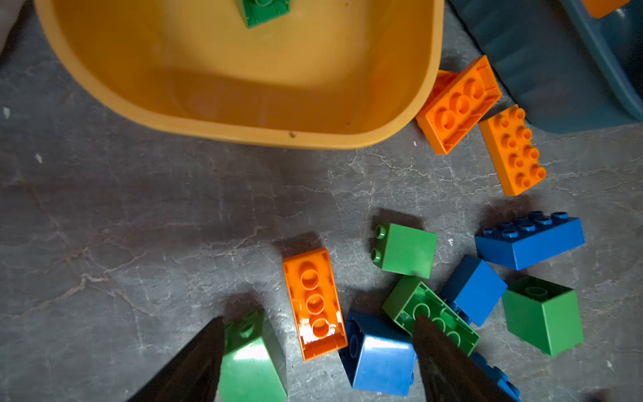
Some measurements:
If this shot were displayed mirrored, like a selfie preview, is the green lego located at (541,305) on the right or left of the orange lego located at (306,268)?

Left

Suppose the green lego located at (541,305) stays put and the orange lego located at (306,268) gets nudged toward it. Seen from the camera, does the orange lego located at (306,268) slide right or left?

Right

